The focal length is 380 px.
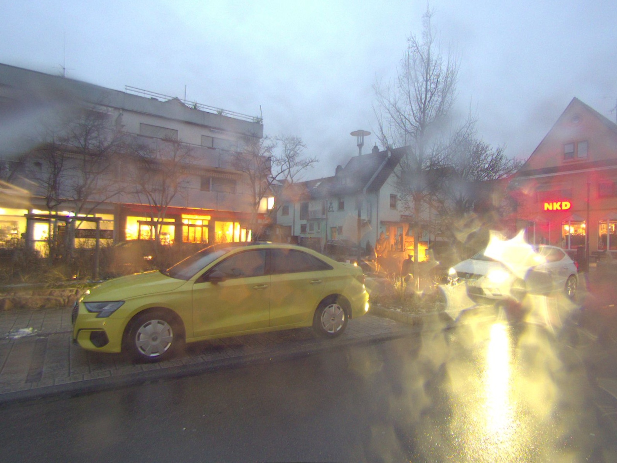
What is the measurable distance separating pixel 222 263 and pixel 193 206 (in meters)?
21.0

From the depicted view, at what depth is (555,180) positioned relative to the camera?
33.1 meters

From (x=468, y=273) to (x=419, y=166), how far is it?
304 centimetres

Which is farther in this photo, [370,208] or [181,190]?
[370,208]

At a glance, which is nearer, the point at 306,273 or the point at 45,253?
the point at 306,273

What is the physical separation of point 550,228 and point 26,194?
3825 cm

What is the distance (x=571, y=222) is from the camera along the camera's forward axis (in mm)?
31740

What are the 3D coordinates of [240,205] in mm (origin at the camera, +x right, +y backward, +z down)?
(-4869, -26927, -1786)

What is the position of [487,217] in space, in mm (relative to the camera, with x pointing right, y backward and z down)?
(8475, -18148, -657)

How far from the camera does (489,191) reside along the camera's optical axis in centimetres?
1732

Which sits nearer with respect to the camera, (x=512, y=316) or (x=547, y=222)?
(x=512, y=316)

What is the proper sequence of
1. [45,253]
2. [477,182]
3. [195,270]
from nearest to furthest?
1. [195,270]
2. [45,253]
3. [477,182]

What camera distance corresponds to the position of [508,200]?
61.1 feet

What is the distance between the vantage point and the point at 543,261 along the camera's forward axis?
9.94 meters

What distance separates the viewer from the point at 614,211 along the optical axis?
29.7 metres

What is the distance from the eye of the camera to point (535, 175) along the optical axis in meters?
34.2

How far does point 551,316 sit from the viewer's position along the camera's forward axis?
399 inches

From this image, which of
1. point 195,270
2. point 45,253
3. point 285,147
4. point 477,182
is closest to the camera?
point 195,270

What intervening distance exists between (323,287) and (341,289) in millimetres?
344

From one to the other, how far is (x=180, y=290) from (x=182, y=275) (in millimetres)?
243

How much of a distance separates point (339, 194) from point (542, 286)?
31.8 m

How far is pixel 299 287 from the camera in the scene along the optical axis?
5.61 metres

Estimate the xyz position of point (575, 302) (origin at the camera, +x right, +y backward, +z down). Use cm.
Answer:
(657, -943, 167)
